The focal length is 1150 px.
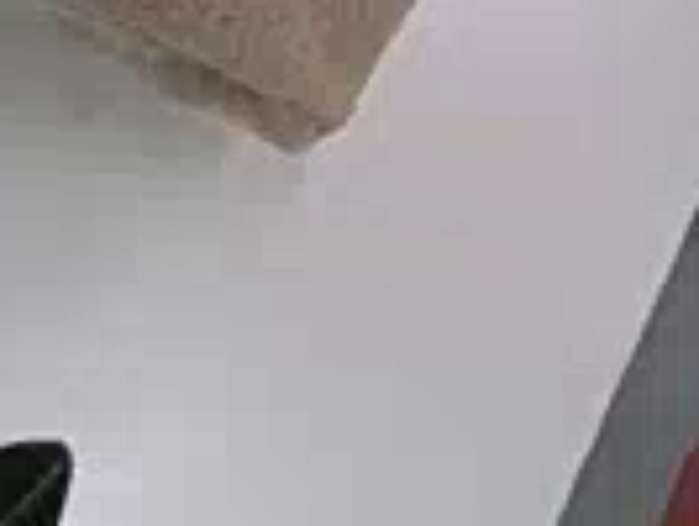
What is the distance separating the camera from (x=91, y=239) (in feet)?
1.09

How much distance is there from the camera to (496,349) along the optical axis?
0.45 meters

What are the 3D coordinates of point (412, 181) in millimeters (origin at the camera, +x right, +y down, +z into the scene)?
(23, -29, 401)

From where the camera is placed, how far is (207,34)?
27.9 cm

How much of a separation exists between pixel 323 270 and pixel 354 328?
1.09 inches

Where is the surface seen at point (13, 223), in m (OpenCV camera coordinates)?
(-0.087, -0.011, 0.316)

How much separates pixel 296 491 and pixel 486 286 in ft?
0.34

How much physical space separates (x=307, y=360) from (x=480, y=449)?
0.10 metres

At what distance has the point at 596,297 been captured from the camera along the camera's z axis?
0.48 m

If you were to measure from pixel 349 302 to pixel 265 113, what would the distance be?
0.10m

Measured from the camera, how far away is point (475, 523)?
1.546 feet

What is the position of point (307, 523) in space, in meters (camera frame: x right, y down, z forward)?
(-0.013, 0.089, 0.412)

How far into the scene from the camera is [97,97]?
0.32m

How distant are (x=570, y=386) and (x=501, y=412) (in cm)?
4.2

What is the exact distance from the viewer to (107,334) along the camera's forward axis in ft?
1.12

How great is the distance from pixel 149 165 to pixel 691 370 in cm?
196.0

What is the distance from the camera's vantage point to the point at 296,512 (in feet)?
1.33

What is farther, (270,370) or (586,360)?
(586,360)

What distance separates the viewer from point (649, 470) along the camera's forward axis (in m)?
2.13
